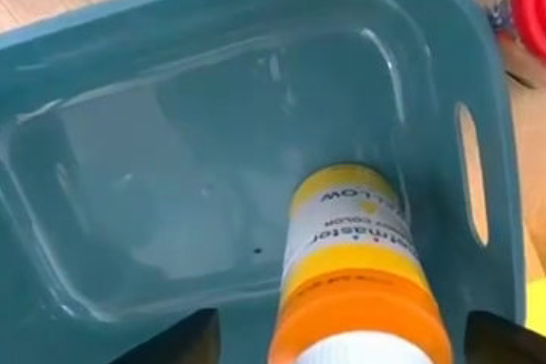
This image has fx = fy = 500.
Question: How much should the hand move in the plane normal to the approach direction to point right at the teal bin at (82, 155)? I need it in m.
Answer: Left: 0.080 m, then up: 0.028 m

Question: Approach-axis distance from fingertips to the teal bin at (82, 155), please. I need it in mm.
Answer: Approximately 62 mm

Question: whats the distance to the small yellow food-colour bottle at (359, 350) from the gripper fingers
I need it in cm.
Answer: Approximately 2.9 cm

